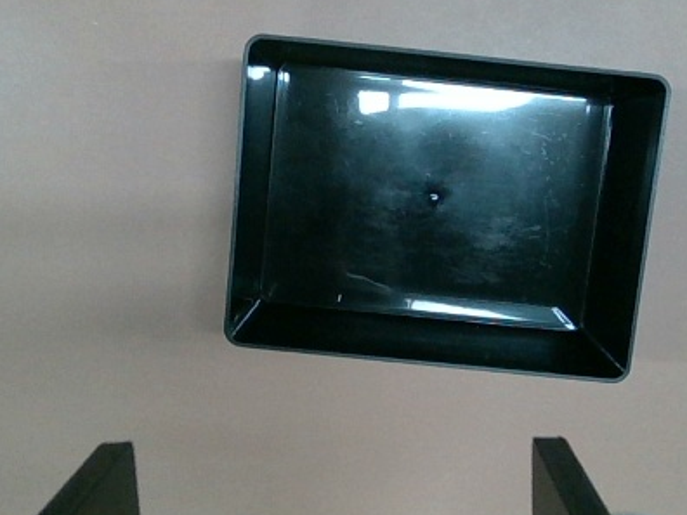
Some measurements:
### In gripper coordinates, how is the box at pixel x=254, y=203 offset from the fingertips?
Approximately 0.093 m left, 0.013 m up and 0.423 m forward.

